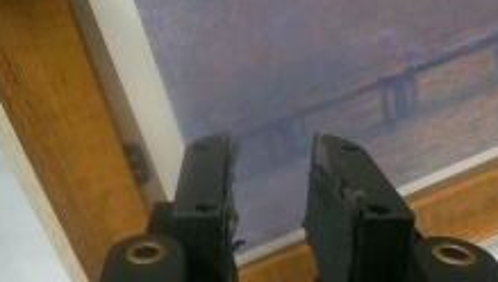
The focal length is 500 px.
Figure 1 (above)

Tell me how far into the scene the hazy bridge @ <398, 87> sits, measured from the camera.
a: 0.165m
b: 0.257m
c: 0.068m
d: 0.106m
a
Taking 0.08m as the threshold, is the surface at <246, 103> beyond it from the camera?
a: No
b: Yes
b
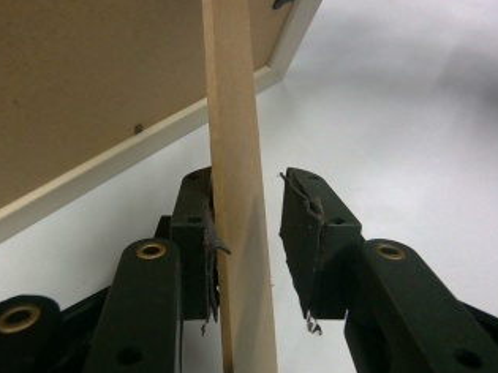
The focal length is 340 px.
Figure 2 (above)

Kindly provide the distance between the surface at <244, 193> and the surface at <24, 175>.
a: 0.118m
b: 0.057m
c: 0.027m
a
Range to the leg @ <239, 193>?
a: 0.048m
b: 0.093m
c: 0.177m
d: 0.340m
b
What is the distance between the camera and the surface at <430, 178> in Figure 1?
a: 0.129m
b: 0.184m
b
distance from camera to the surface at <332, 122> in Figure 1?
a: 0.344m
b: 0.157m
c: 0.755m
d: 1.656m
b
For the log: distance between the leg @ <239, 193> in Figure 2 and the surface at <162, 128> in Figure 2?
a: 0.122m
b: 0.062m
a
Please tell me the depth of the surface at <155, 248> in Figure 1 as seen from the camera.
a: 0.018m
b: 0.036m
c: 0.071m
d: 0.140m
c
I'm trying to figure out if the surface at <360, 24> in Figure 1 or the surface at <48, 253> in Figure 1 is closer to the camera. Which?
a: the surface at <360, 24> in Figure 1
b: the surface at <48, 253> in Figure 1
a
